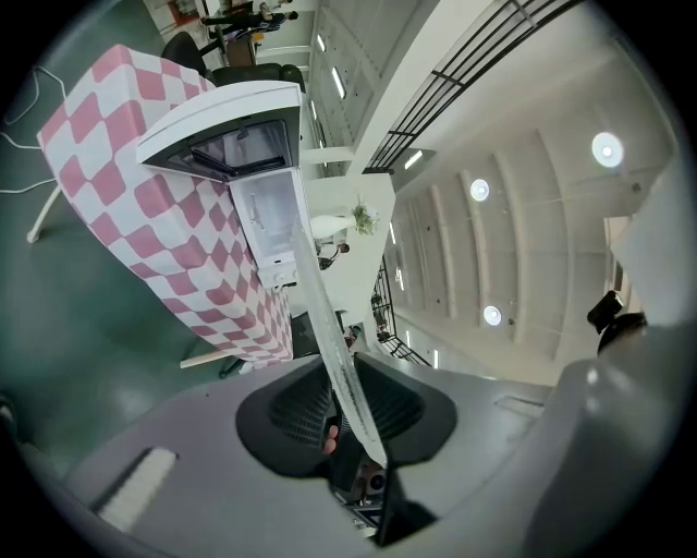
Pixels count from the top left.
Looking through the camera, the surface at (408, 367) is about 8 cm away.
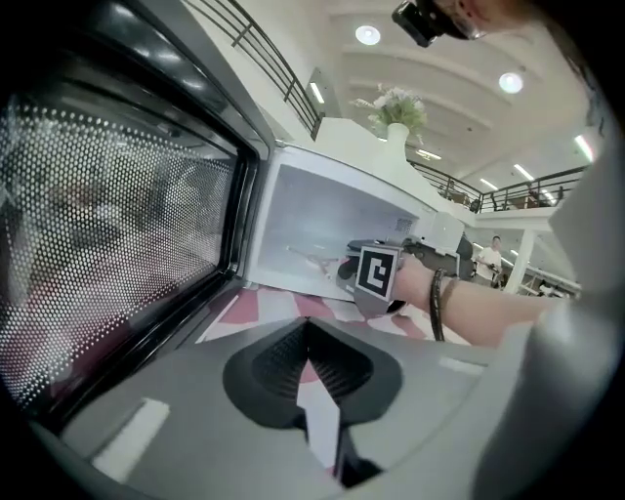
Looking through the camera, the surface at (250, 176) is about 15 cm away.
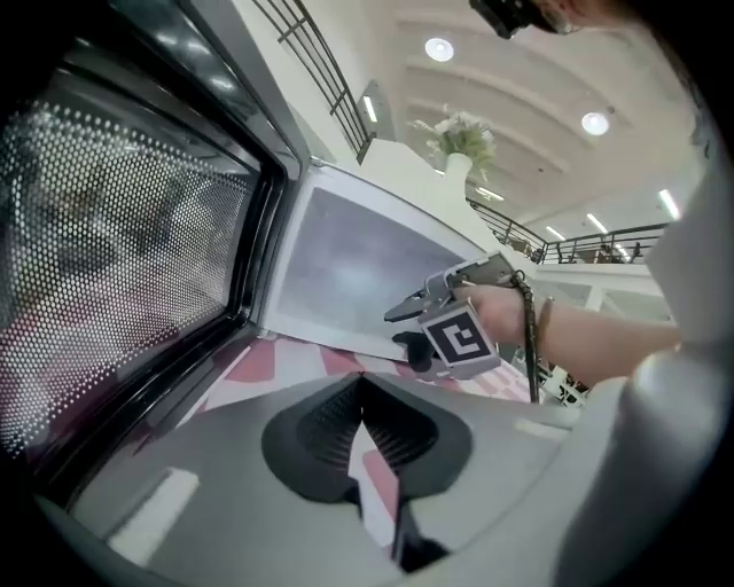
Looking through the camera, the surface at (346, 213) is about 20 cm away.
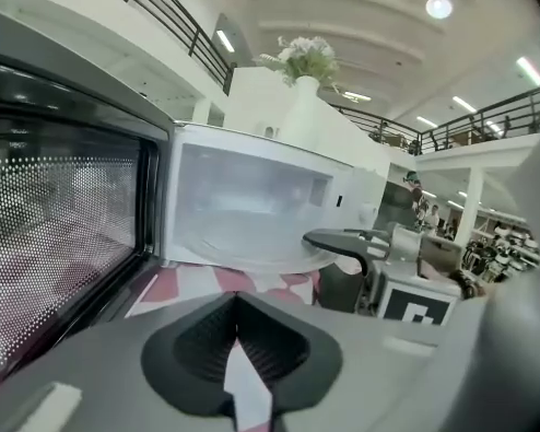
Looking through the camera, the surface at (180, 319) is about 6 cm away.
